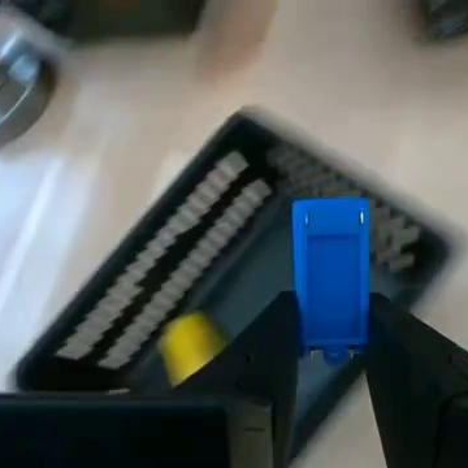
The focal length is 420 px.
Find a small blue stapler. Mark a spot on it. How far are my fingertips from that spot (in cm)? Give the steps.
Where the fingertips would meet: at (328, 312), depth: about 11.0 cm
Small blue stapler: at (332, 271), depth: about 9.4 cm
Ahead = object depth - fingertip depth = 9.4 - 11.0 = -1.6 cm
Right of the fingertips: about -0.1 cm
Down from the fingertips: about -1.2 cm
Distance = sqrt(ahead^2 + right^2 + down^2) = sqrt((-1.6)^2 + (-0.1)^2 + (-1.2)^2) = 2.0 cm
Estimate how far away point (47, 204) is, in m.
0.281
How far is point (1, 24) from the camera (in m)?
0.374
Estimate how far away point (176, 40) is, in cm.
29.9
